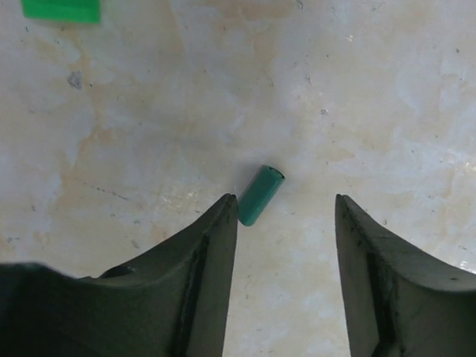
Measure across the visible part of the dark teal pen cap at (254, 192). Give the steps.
Physical size ≈ 1.4 cm
Edges: (246, 187), (268, 202)
Size in the image = √((268 − 246)² + (202 − 187)²) = 27 px
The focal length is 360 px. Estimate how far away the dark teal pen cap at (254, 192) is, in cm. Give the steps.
Distance from the camera = focal length × physical size / size in the image = 360 × 1.4 / 27 = 18.7 cm
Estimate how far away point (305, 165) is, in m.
0.185
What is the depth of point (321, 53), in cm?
16.4
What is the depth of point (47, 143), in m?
0.159
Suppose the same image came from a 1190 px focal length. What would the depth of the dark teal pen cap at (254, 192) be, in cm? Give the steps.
Distance from the camera = focal length × physical size / size in the image = 1190 × 1.4 / 27 = 61.7 cm
